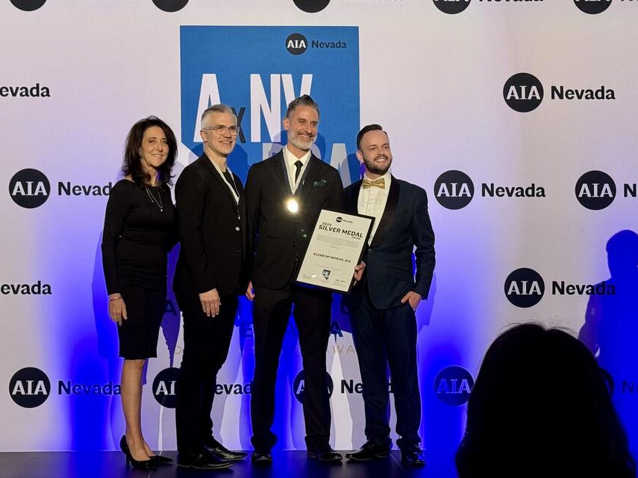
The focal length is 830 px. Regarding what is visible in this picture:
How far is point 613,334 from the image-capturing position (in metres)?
5.00

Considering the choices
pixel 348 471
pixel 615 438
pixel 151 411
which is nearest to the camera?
pixel 615 438

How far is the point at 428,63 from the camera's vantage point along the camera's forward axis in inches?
195

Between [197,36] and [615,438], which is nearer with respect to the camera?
[615,438]

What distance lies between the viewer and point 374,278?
4313mm

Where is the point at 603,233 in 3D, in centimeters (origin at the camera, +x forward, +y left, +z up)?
(500, -167, 4)

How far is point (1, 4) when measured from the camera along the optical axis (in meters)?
4.76

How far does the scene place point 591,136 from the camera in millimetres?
5017

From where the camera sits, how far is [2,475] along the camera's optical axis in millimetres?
3994

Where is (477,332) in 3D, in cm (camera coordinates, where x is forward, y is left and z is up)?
(494, -93, -55)

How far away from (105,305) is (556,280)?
8.64 feet

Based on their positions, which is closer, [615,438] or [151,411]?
[615,438]

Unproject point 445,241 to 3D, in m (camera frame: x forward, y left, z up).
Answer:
(4.95, -0.74, -0.02)

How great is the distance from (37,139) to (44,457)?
1798 millimetres

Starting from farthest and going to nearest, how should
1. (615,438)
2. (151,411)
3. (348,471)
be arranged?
(151,411), (348,471), (615,438)

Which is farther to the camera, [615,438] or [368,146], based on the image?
[368,146]

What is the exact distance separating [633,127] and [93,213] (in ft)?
10.5

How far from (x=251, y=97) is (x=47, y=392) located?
208 cm

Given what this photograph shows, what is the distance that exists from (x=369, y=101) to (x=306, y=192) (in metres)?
0.96

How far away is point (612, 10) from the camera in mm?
5051

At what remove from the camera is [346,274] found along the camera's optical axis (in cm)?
416

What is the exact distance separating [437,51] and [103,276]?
7.74 feet

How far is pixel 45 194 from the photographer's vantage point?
187 inches
